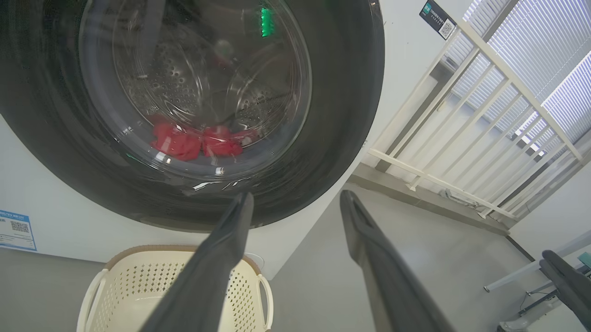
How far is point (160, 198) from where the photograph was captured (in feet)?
1.200

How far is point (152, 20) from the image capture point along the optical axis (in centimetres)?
30.6

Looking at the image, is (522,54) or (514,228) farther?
(514,228)

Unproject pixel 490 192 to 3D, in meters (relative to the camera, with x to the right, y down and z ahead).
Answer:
(1.807, 0.136, 2.054)

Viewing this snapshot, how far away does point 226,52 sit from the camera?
1.155 feet

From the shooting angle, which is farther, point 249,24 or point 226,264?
point 249,24

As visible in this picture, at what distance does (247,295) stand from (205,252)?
0.503m

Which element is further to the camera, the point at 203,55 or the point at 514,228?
the point at 514,228

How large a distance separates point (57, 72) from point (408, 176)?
6.641 ft

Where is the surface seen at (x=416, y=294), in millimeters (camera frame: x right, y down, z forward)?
(31, 30, 57)

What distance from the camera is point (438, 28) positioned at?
31.6 centimetres

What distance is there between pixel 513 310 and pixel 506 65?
4.705 ft

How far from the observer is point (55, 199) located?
0.355m

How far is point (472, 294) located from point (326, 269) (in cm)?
91.8

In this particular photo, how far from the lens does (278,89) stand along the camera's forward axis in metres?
0.369

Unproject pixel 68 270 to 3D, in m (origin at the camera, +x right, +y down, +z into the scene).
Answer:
(-0.468, 0.190, 0.438)

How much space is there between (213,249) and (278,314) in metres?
0.622

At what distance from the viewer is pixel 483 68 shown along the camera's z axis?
4.510 ft

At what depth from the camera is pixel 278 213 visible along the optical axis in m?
0.402

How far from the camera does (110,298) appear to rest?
39.0cm

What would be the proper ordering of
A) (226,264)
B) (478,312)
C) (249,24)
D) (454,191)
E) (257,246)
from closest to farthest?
(226,264), (249,24), (257,246), (478,312), (454,191)

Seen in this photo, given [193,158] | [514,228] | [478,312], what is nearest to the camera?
[193,158]

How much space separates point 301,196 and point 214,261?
0.327m
